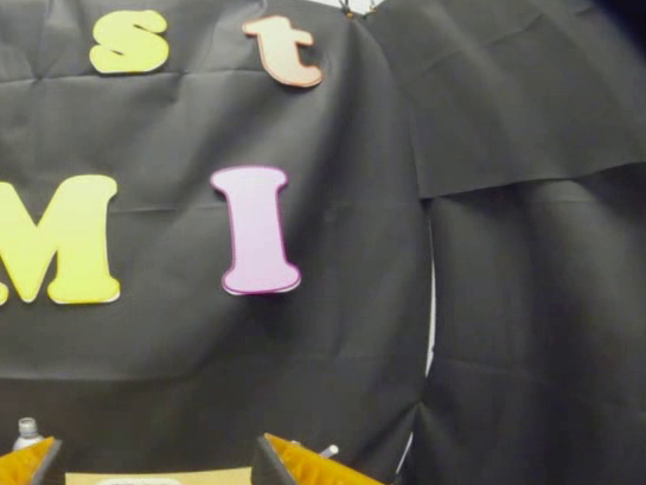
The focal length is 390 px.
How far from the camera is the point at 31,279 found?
23.42 inches

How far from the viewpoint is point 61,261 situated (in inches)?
24.77

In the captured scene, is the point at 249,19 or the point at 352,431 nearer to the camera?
the point at 352,431

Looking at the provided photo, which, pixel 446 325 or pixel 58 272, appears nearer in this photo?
pixel 58 272

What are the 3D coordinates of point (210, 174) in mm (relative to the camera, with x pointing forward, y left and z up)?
(795, 234, 169)

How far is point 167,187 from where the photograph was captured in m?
0.751

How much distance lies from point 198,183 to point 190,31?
0.532m

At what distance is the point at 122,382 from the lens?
2.076 feet

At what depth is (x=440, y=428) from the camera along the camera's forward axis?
2.652 ft

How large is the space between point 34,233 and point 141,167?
0.921 feet

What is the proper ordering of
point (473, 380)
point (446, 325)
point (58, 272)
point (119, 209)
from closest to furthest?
point (58, 272) < point (119, 209) < point (473, 380) < point (446, 325)

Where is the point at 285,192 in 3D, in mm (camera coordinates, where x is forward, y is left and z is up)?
(845, 79, 124)

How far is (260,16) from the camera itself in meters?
0.977

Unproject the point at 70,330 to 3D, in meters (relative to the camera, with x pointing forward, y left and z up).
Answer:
(0.609, 0.489, -0.194)

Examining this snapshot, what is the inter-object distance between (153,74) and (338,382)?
36.73 inches

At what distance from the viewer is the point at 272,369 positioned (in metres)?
0.774

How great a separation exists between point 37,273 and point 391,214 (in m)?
0.825

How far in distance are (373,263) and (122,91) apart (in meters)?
0.737

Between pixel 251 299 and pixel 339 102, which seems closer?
pixel 251 299

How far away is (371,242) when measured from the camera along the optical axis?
91.0 cm

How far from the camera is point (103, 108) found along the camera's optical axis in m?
0.723

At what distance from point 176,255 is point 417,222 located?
0.601 metres

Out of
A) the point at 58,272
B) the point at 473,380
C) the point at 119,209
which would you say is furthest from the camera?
the point at 473,380
